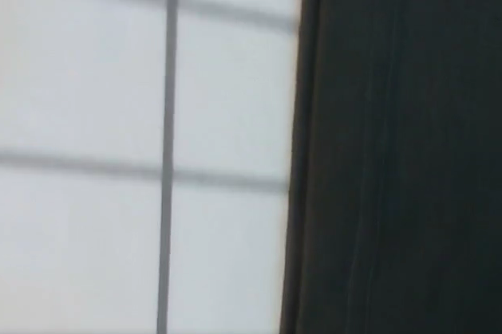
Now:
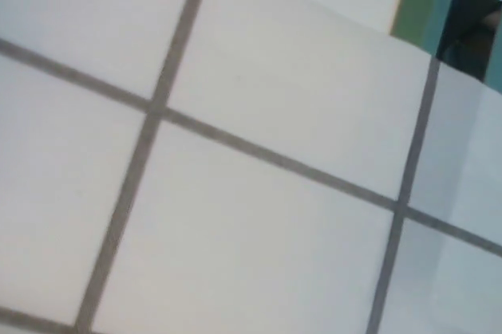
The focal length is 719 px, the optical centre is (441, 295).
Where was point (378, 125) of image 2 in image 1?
out of view
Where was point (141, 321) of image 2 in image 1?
out of view
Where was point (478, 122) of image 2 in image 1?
out of view
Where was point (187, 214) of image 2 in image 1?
out of view
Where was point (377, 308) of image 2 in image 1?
out of view
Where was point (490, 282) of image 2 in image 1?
out of view
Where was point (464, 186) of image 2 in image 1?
out of view
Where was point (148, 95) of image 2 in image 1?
out of view
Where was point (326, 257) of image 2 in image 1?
out of view
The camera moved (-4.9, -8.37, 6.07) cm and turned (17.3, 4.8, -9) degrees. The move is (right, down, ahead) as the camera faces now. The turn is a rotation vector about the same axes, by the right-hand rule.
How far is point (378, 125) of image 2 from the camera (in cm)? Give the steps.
Match in image 1: out of view, so can't triangulate
Depth by eye ≈ 13.0 cm
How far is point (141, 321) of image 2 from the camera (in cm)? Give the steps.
Match in image 1: out of view, so can't triangulate
Depth by eye ≈ 10.6 cm
